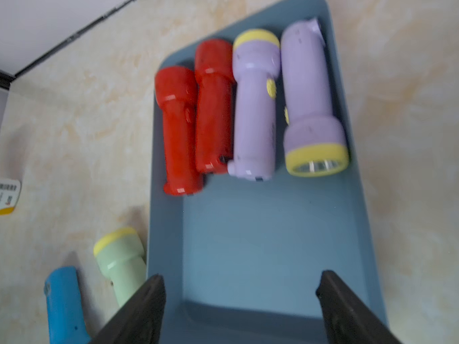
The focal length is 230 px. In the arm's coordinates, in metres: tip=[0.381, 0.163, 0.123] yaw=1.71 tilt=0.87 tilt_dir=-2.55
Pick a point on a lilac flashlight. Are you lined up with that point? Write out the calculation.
Lilac flashlight: at (315, 150)
Going straight down, the gripper lands at: (304, 262)
Offset right in the image ≈ 0.024 m
Offset up in the image ≈ 0.073 m
Image right, in the arm's axes = (cos(yaw), sin(yaw)) = (cos(1.71), sin(1.71)) = (-0.139, 0.990)
Image up, in the arm's axes = (-sin(yaw), cos(yaw)) = (-0.990, -0.139)
Move = offset right * image right + offset up * image up = 0.024 * (-0.139, 0.990) + 0.073 * (-0.990, -0.139) = (-0.076, 0.014) m
New position = tip + move = (0.381, 0.163) + (-0.076, 0.014) = (0.305, 0.177) m
Distance to move = sqrt((-0.076)^2 + 0.014^2) = 0.077 m
Lined up (within 0.02 m)? 0.077 >= 0.02, so no
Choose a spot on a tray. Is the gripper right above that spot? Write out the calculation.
Tray: at (244, 243)
Going straight down, the gripper lands at: (304, 262)
Offset right in the image ≈ -0.054 m
Offset up in the image ≈ 0.013 m
Image right, in the arm's axes = (cos(yaw), sin(yaw)) = (cos(1.71), sin(1.71)) = (-0.139, 0.990)
Image up, in the arm's axes = (-sin(yaw), cos(yaw)) = (-0.990, -0.139)
Move = offset right * image right + offset up * image up = -0.054 * (-0.139, 0.990) + 0.013 * (-0.990, -0.139) = (-0.005, -0.055) m
New position = tip + move = (0.381, 0.163) + (-0.005, -0.055) = (0.376, 0.108) m
Distance to move = sqrt((-0.005)^2 + (-0.055)^2) = 0.055 m
Lined up (within 0.02 m)? 0.055 >= 0.02, so no
